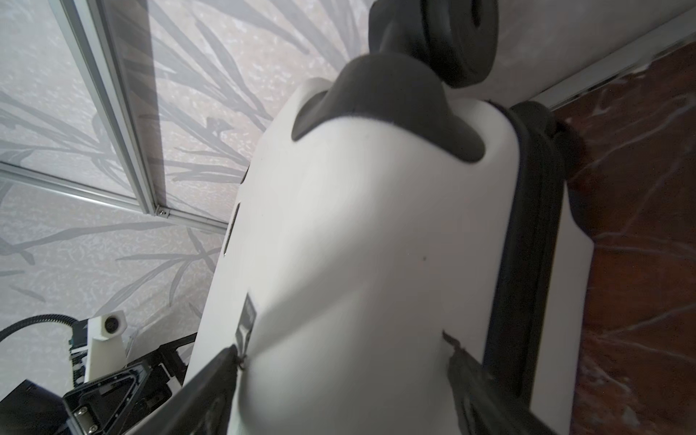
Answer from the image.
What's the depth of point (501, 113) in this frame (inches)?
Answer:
Roughly 4.5 inches.
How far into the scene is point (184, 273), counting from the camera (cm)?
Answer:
Roughly 76.0 centimeters.
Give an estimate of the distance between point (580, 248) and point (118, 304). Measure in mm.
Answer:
Roughly 936 millimeters.
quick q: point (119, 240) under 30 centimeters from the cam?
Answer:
No.
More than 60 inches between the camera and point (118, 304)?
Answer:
No.
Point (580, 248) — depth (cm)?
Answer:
Roughly 16.5 centimeters.
